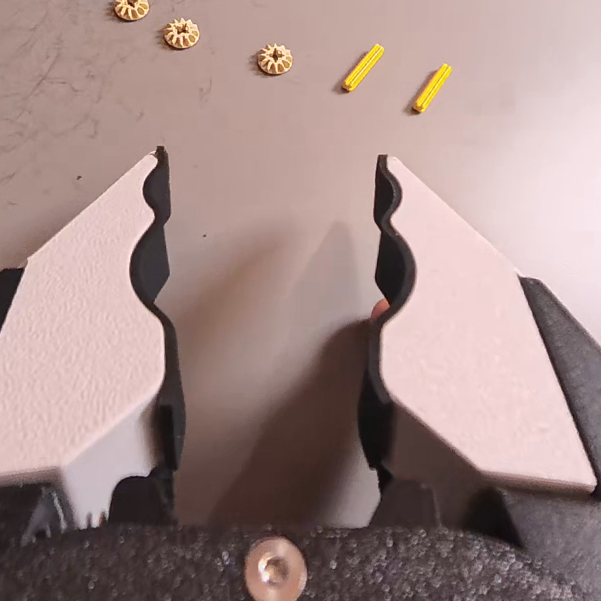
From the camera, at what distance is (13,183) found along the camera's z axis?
161mm

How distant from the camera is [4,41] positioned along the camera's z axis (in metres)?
0.171

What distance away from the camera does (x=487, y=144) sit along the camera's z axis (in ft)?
0.610

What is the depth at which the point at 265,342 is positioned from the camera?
16.0 centimetres

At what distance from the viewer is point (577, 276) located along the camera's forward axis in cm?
17.8

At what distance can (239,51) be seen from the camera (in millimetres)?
183

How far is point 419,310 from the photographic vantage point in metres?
0.087
